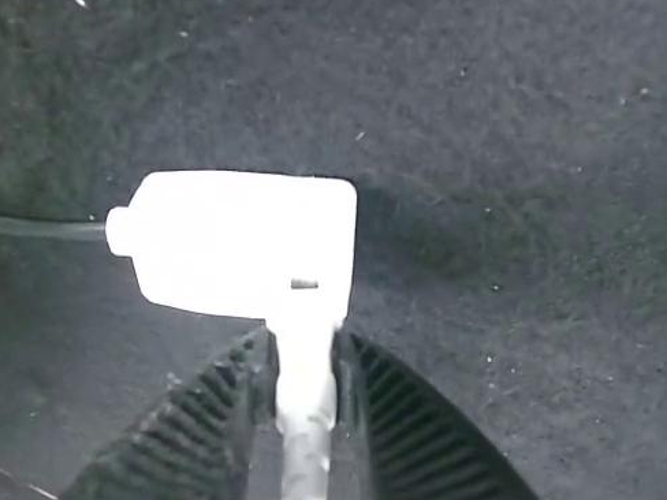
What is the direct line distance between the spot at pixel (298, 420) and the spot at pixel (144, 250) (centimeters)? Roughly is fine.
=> 5 cm
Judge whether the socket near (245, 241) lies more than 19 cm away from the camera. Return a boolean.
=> false
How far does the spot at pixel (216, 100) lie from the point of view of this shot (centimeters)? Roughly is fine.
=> 13 cm
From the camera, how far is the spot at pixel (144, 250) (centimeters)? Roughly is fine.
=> 14 cm
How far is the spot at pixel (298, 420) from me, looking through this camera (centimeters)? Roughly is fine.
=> 12 cm
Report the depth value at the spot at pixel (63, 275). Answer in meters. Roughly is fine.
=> 0.17 m
